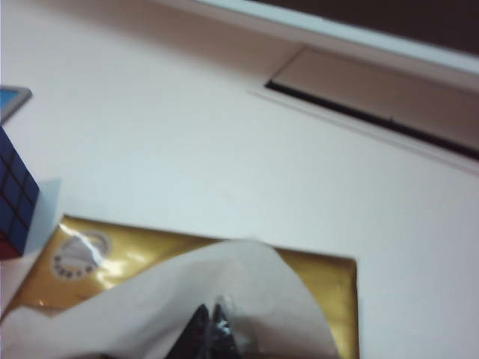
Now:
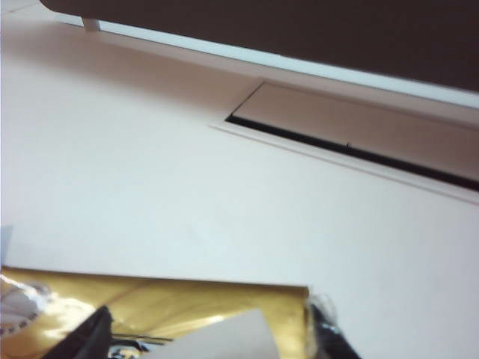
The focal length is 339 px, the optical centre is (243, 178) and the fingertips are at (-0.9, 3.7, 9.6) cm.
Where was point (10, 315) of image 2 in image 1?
[76, 259]
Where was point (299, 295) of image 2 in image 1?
[347, 266]
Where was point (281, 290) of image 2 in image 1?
[330, 260]
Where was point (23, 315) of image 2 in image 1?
[88, 261]
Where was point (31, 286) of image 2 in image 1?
[94, 235]
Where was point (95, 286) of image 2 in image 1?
[153, 239]
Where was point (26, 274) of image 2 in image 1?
[88, 224]
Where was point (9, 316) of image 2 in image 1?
[75, 261]
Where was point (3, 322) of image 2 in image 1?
[70, 266]
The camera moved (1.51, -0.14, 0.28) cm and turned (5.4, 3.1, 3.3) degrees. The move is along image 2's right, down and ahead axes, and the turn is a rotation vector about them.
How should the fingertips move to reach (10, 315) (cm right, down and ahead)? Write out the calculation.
In image 1: (76, 259)
Lens distortion: small
Corrected for the turn = (76, 259) rotated by (-5.4, -3.1, -3.3) degrees = (53, 307)
Disparity in x = 53 - 10 = 43 px
Pixels from centre = 53 - 243 = -190 px
Depth = (focal length × move right - pixels from centre × move ahead) / disparity = (339 × 1.51 - (-190) × 0.28) / 43 = (511.89 - (-53.2)) / 43 = 565.09 / 43 = 13.1 cm
Right of the camera = (x - centre x) × depth / focal length = (10 - 243) × 13.1 / 339 = -9.0 cm
Down from the camera = (y - centre y) × depth / focal length = (315 - 178) × 13.1 / 339 = 5.3 cm
From the fingertips = (right, down, depth) - fingertips = (-9.0, 5.3, 13.1) - (-0.9, 3.7, 9.6) = (-8.1, 1.6, 3.5) cm
Between the fingers? no
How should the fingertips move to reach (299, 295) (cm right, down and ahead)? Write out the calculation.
In image 1: (347, 266)
Lens distortion: small
Corrected for the turn = (347, 266) rotated by (-5.4, -3.1, -3.3) degrees = (336, 294)
Disparity in x = 336 - 299 = 37 px
Pixels from centre = 336 - 243 = 93 px
Depth = (focal length × move right - pixels from centre × move ahead) / disparity = (339 × 1.51 - 93 × 0.28) / 37 = (511.89 - 26.04) / 37 = 485.85 / 37 = 13.1 cm
Right of the camera = (x - centre x) × depth / focal length = (299 - 243) × 13.1 / 339 = 2.2 cm
Down from the camera = (y - centre y) × depth / focal length = (295 - 178) × 13.1 / 339 = 4.5 cm
From the fingertips = (right, down, depth) - fingertips = (2.2, 4.5, 13.1) - (-0.9, 3.7, 9.6) = (3.1, 0.8, 3.5) cm
Between the fingers? no
